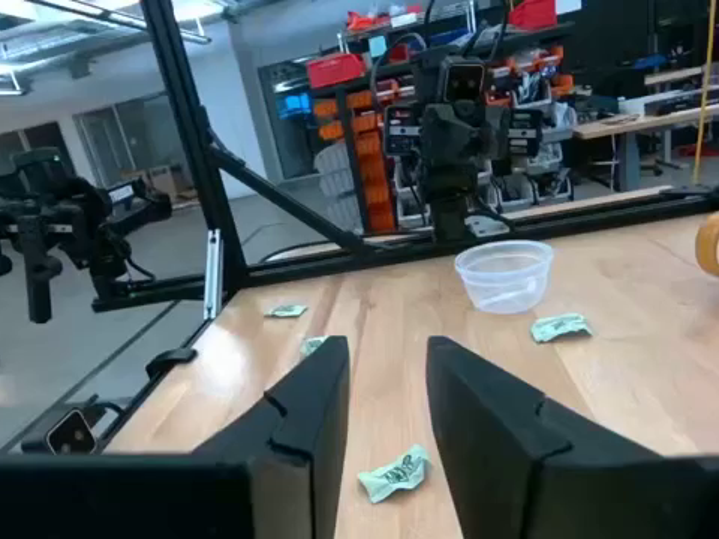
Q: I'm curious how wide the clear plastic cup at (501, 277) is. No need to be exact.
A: The clear plastic cup at (501, 277) is approximately 9 cm in width.
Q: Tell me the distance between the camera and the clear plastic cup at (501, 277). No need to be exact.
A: The camera sees the clear plastic cup at (501, 277) at a depth of 51 cm.
